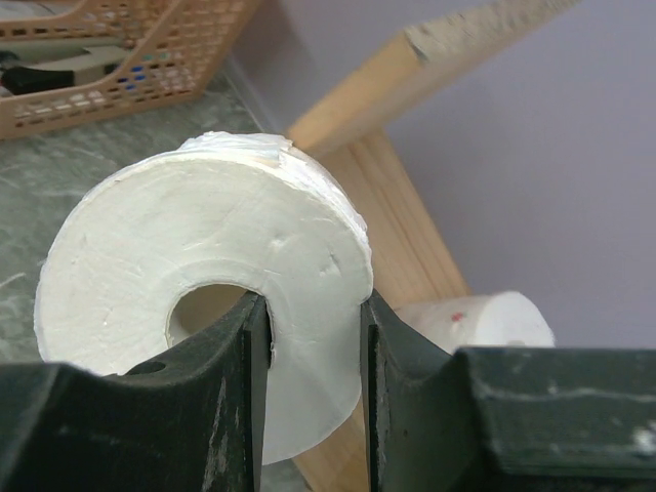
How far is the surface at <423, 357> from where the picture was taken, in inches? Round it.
3 inches.
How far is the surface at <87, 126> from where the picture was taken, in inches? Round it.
20 inches.
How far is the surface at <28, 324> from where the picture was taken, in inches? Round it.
17 inches.
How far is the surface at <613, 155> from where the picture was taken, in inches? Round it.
16 inches.
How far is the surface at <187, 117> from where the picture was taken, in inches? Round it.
24 inches.
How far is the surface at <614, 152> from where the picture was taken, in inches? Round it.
16 inches.
